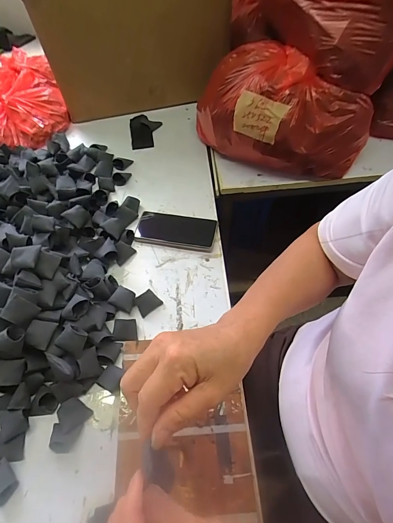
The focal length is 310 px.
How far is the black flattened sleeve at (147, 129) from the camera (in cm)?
79.8
